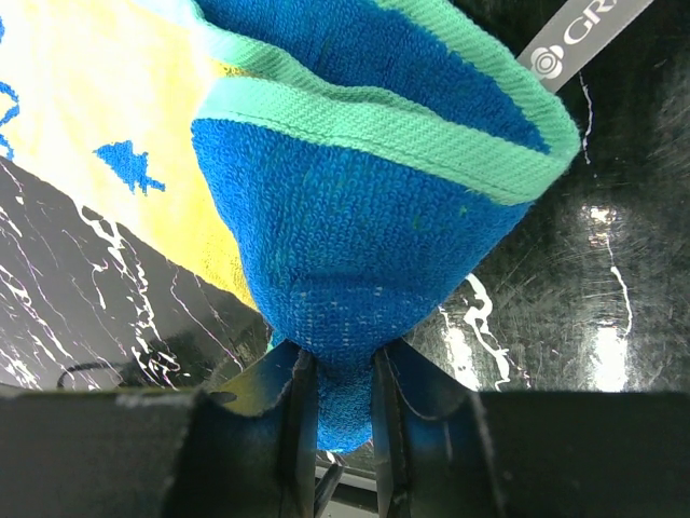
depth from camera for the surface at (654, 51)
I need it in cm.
9.1 cm
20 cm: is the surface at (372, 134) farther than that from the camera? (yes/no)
no
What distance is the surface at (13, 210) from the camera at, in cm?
25.2 cm
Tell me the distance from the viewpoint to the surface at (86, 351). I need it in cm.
32.7 cm
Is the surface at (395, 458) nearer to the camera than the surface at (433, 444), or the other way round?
the surface at (433, 444)
